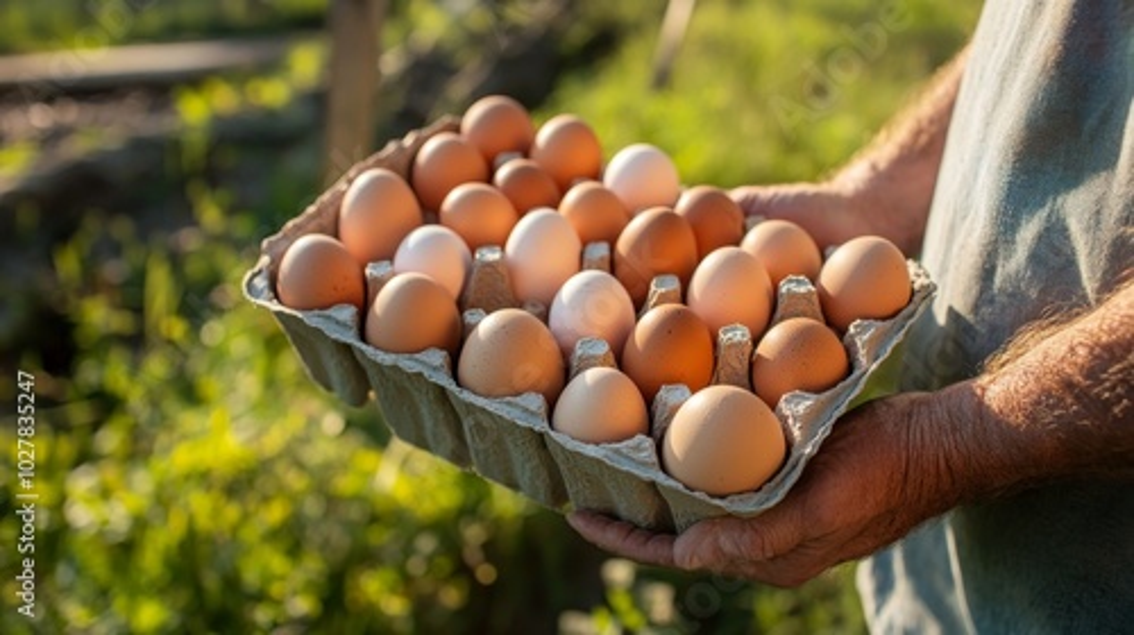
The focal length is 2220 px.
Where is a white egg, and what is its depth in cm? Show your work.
Position in the image: (540, 255)
Edge pixels: (531, 300), (552, 209)
Size in pixels = √((552 - 531)² + (300 - 209)²) = 93 px
Actual size ≈ 4.1 cm
Depth = focal length · actual size / size in pixels = 2220 · 4.1 / 93 = 97.9 cm
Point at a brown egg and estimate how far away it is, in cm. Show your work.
Position in the image: (724, 443)
Edge pixels: (663, 445), (783, 438)
Size in pixels = √((783 - 663)² + (445 - 438)²) = 120 px
Actual size ≈ 4.6 cm
Depth = focal length · actual size / size in pixels = 2220 · 4.6 / 120 = 85.1 cm
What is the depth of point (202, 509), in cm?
126.8
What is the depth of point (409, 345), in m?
0.919
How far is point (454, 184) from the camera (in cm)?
104.4
